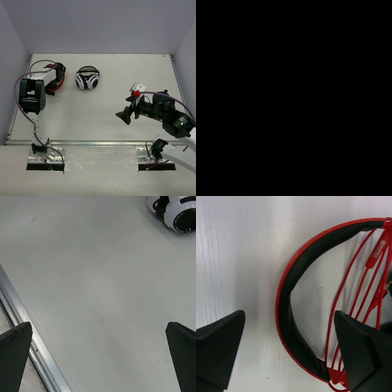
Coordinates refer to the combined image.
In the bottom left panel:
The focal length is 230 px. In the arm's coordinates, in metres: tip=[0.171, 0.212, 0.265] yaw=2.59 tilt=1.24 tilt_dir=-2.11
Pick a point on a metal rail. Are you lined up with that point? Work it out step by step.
Metal rail: at (11, 305)
Going straight down, the gripper lands at: (109, 363)
Error right in the picture ≈ -0.194 m
Error up in the picture ≈ 0.115 m
Picture right, in the arm's axes = (cos(yaw), sin(yaw)) = (cos(2.59), sin(2.59)) = (-0.852, 0.524)
Picture up, in the arm's axes = (-sin(yaw), cos(yaw)) = (-0.524, -0.852)
Move = error right · picture right + error up · picture up = -0.194 · (-0.852, 0.524) + 0.115 · (-0.524, -0.852) = (0.105, -0.200) m
Goal = tip + move = (0.171, 0.212) + (0.105, -0.200) = (0.276, 0.012) m
Length of the move = √(0.105² + (-0.200)²) = 0.226 m
Lined up (within 0.02 m)? 0.226 ≥ 0.02, so no
